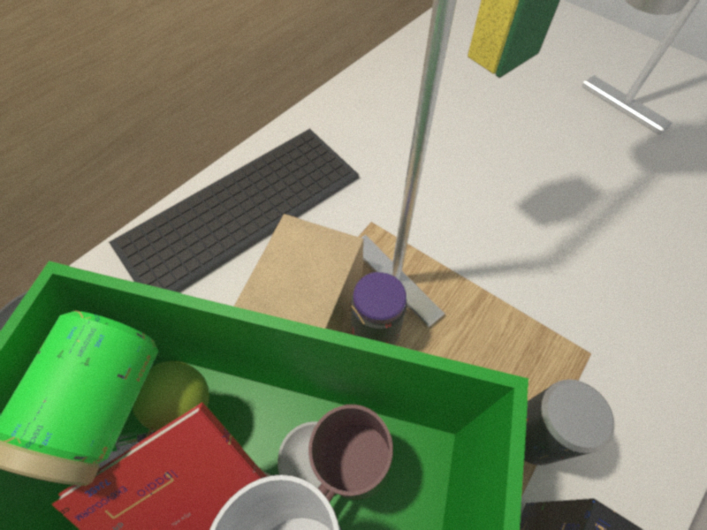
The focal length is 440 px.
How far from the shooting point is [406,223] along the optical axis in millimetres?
479

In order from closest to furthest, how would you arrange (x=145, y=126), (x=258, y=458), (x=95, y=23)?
(x=258, y=458) → (x=95, y=23) → (x=145, y=126)

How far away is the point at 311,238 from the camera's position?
541mm

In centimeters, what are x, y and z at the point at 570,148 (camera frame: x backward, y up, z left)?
(-73.7, 19.4, -36.2)

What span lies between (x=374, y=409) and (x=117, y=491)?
0.262 metres

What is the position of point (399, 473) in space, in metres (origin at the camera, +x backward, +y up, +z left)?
(-0.491, -0.231, -0.052)

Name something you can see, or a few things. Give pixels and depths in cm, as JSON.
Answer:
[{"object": "jar", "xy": [378, 307], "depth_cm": 47.2}, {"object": "box", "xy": [305, 274], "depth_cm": 51.7}, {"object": "can", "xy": [566, 423], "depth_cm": 40.4}]

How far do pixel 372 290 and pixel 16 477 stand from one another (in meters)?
0.361

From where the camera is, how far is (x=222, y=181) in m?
0.680

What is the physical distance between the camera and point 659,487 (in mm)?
488

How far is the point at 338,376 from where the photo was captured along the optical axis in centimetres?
42.2

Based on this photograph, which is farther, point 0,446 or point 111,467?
point 111,467

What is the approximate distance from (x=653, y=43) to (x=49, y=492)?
46.91 inches

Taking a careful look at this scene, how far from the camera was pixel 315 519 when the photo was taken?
0.372 m

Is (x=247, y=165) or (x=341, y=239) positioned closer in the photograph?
(x=341, y=239)

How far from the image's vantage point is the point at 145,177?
81.5 centimetres

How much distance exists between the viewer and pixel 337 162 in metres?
0.699

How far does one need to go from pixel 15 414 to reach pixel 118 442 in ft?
0.455
